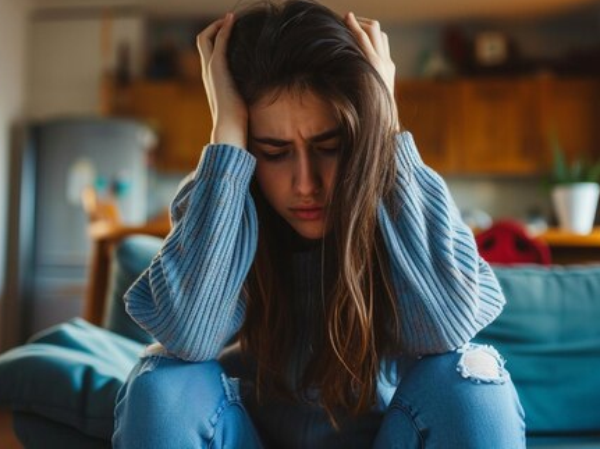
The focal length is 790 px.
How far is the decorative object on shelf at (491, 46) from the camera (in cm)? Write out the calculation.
Edges: (490, 31), (490, 66)
Physical span ≈ 23.3 cm
Apparent span = 66 − 31 = 35 px
Distance = focal length × physical span ÷ apparent span = 790 × 23.3 ÷ 35 = 525.9 cm
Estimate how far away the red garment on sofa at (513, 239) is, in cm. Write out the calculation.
Edges: (477, 247), (549, 247)
Physical span ≈ 17.6 cm
Apparent span = 549 − 477 = 72 px
Distance = focal length × physical span ÷ apparent span = 790 × 17.6 ÷ 72 = 193.1 cm
